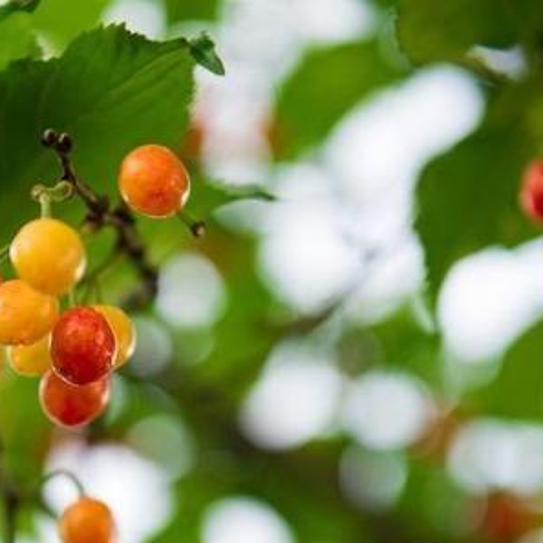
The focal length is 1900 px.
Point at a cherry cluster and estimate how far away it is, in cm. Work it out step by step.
Position in the image: (46, 322)
Edge pixels: (64, 542), (68, 139)
Apparent size = √((68 − 64)² + (542 − 139)²) = 403 px
Physical size ≈ 7.8 cm
Depth = focal length × physical size ÷ apparent size = 1900 × 7.8 ÷ 403 = 36.8 cm
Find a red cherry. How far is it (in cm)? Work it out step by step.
Position in the image: (83, 346)
Edge pixels: (81, 308), (83, 383)
Apparent size = √((83 − 81)² + (383 − 308)²) = 75 px
Physical size ≈ 1.4 cm
Depth = focal length × physical size ÷ apparent size = 1900 × 1.4 ÷ 75 = 35.5 cm
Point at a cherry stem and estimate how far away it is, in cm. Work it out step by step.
Position in the image: (108, 220)
Edge pixels: (48, 130), (154, 298)
Apparent size = √((154 − 48)² + (298 − 130)²) = 199 px
Physical size ≈ 4.2 cm
Depth = focal length × physical size ÷ apparent size = 1900 × 4.2 ÷ 199 = 40.1 cm
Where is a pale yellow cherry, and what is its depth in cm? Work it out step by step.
Position in the image: (48, 256)
Edge pixels: (19, 229), (75, 282)
Apparent size = √((75 − 19)² + (282 − 229)²) = 77 px
Physical size ≈ 1.5 cm
Depth = focal length × physical size ÷ apparent size = 1900 × 1.5 ÷ 77 = 37.0 cm
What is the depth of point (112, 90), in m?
0.38
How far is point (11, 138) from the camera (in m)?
0.39
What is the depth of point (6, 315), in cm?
36.5
